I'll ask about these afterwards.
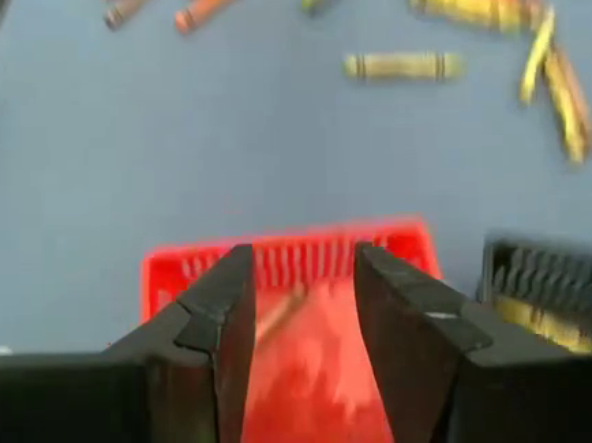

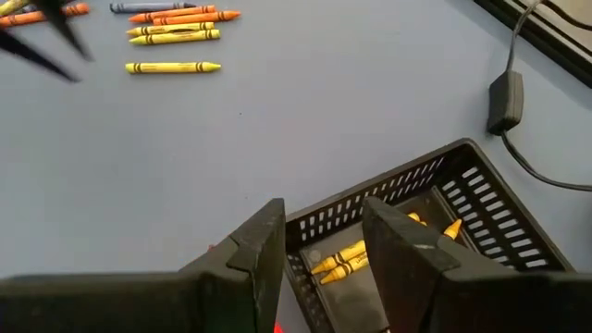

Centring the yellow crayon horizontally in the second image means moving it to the right.
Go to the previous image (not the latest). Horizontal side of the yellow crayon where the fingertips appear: left
